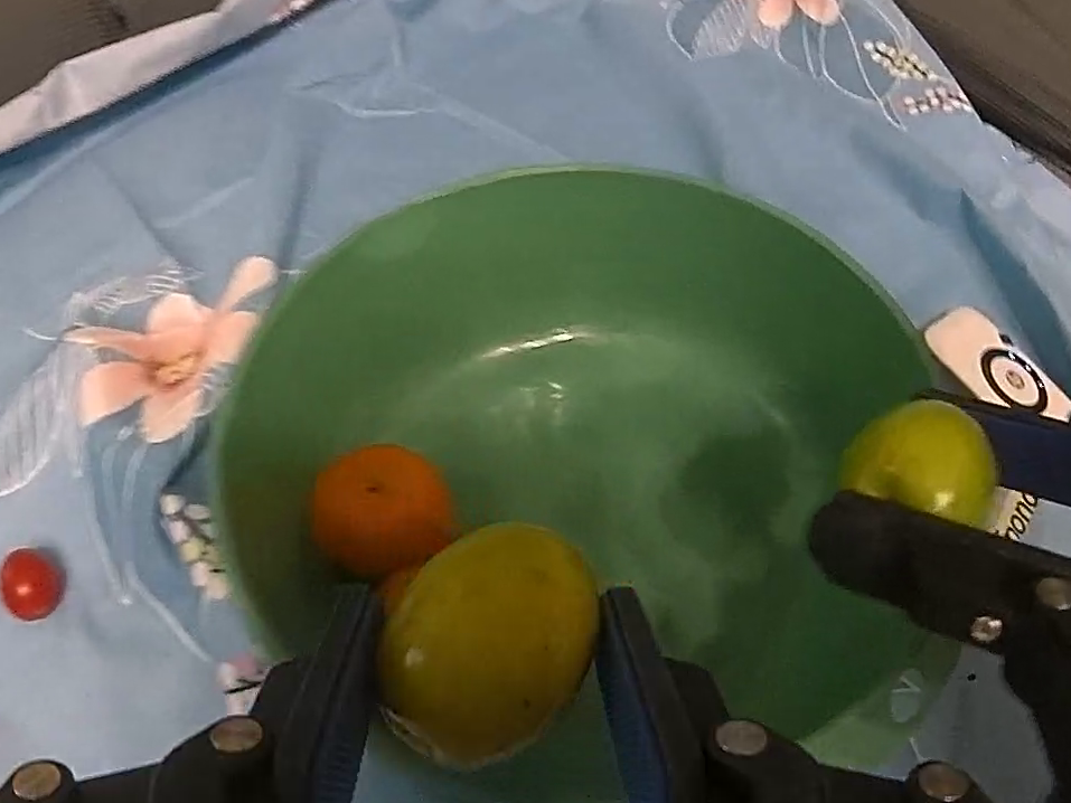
[request] In a 1x2 grid whose cells are indexed by decreasing x, which cell contains the red tomato at (33,583), column 1 or column 0?
[reply] Column 1
[request] If the camera moved only as far as the yellow-green fruit at (486,649) is away, would it still fall short of the red tomato at (33,583)?
[reply] Yes
[request] Which way, left or right, is the correct direction to pan the camera to centre the red tomato at (33,583)?
[reply] Left
[request] Suppose you skip the yellow-green fruit at (486,649) except when it is nearer the camera than the red tomato at (33,583). Do you skip the yellow-green fruit at (486,649)?
[reply] No
